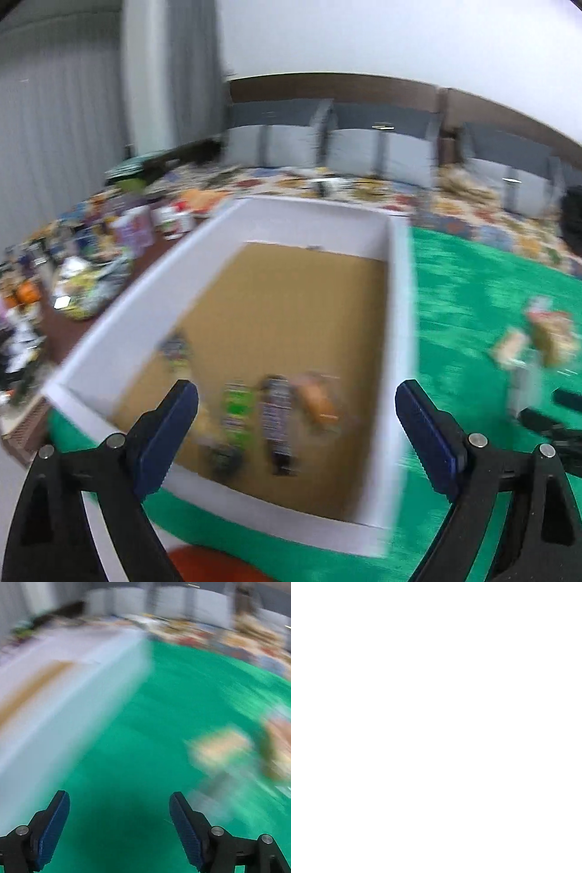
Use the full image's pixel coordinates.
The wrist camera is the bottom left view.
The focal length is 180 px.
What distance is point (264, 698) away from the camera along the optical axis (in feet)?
1.158

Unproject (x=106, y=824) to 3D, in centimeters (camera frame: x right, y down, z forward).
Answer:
(-4.3, 11.4, 19.0)

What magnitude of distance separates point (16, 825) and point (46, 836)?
0.161 metres

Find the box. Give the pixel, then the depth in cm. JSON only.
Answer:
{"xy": [49, 727], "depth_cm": 18.5}

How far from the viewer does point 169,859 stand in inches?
6.30

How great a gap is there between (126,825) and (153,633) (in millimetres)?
905

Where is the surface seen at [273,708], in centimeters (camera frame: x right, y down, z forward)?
(28.1, -4.7, 32.8)

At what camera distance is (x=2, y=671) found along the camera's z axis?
0.336 metres

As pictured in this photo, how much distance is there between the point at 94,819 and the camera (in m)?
0.194

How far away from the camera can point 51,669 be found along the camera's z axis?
1.598 ft

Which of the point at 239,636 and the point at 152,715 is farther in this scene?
the point at 239,636

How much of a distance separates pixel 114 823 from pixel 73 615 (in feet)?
5.654

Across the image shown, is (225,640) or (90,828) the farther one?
(225,640)

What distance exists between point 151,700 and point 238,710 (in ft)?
0.560

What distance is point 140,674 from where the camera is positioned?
1.253ft

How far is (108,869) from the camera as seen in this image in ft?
0.498

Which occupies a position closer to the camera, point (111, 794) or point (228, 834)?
point (228, 834)

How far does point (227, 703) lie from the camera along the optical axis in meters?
0.338
